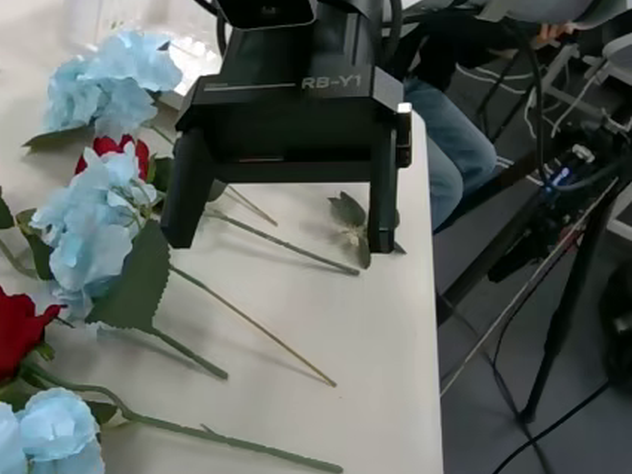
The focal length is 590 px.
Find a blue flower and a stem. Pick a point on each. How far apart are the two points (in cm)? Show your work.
Blue flower: at (58, 436), depth: about 30.5 cm
Stem: at (189, 278), depth: about 54.2 cm
Offset across the image: about 7.4 cm
Depth offset = 54.2 - 30.5 = 23.7 cm
Straight-line distance = sqrt(offset across the image^2 + depth offset^2) = sqrt(7.4^2 + 23.7^2) = 24.8 cm
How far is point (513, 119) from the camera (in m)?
3.60
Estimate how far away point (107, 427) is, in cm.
40.7
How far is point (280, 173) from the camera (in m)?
0.33
